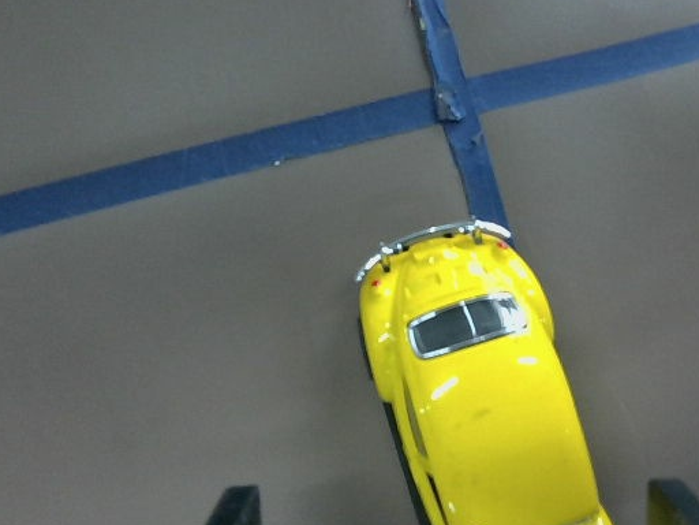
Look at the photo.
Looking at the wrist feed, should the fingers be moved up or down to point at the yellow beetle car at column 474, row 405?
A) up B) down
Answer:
A
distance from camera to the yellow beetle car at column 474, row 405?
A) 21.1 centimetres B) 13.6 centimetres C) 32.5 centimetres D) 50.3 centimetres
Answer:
B
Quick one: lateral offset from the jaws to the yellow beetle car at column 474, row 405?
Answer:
right by 0.4 centimetres
